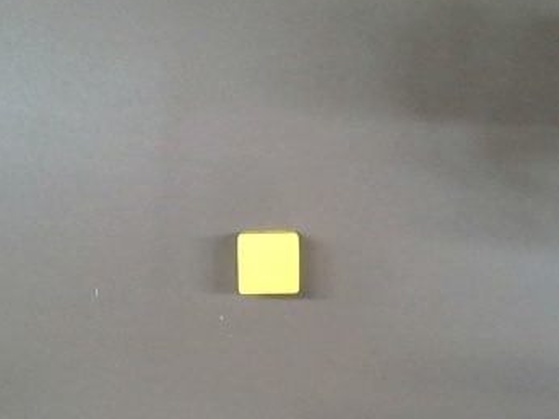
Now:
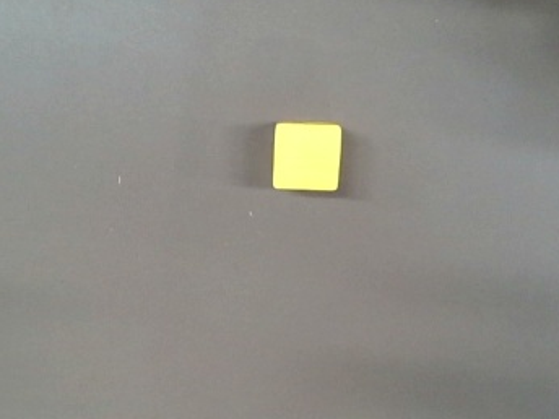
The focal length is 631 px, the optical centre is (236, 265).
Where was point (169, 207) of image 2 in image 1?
[144, 315]
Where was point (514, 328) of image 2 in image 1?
[482, 415]
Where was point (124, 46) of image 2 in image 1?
[97, 170]
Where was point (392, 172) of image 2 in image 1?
[351, 273]
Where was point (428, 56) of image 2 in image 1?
[374, 166]
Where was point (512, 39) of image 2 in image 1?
[449, 148]
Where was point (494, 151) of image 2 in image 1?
[444, 249]
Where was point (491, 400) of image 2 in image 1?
out of view
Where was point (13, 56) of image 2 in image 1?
out of view
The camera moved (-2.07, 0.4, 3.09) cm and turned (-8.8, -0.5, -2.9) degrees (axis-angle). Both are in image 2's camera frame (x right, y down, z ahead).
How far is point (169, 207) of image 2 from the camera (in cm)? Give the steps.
Same point in image 1: (144, 315)
Lens distortion: small
With the camera's turn undone = (144, 315) rotated by (8.8, 0.5, 2.9) degrees = (150, 213)
Parallax in x = 150 - 169 = -19 px
Pixels from centre = 150 - 236 = -86 px
Depth = (focal length · move right - pixels from centre · move ahead) / parallax = (631 · (-2.07) - (-86) · 3.09) / (-19) = (-1306.17 - (-265.74)) / (-19) = -1040.43 / (-19) = 54.8 cm
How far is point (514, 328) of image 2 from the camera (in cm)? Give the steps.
Same point in image 1: (482, 415)
Lens distortion: small
With the camera's turn undone = (482, 415) rotated by (8.8, 0.5, 2.9) degrees = (477, 328)
Parallax in x = 477 - 514 = -37 px
Pixels from centre = 477 - 236 = 241 px
Depth = (focal length · move right - pixels from centre · move ahead) / parallax = (631 · (-2.07) - 241 · 3.09) / (-37) = (-1306.17 - 744.69) / (-37) = -2050.86 / (-37) = 55.4 cm
